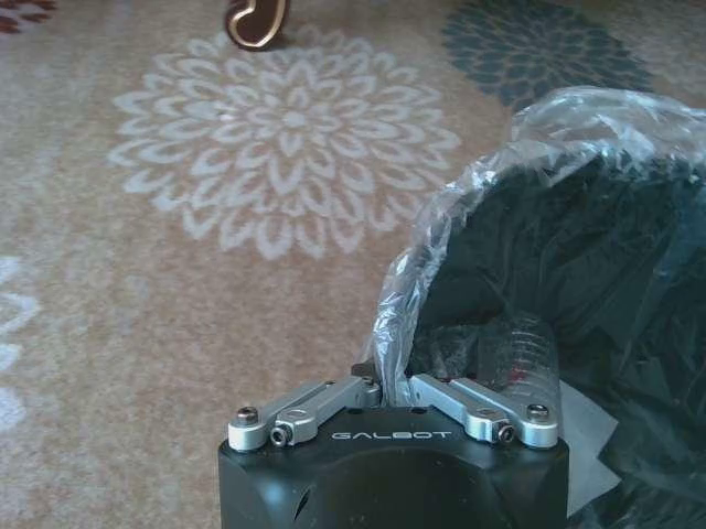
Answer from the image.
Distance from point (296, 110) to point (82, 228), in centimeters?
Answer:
30.3
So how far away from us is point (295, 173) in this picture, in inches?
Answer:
21.0
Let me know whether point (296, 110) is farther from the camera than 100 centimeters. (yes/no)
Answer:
No.
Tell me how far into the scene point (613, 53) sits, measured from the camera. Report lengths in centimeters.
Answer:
77.7
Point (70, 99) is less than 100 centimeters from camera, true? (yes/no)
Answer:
Yes.
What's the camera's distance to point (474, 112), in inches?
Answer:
25.1
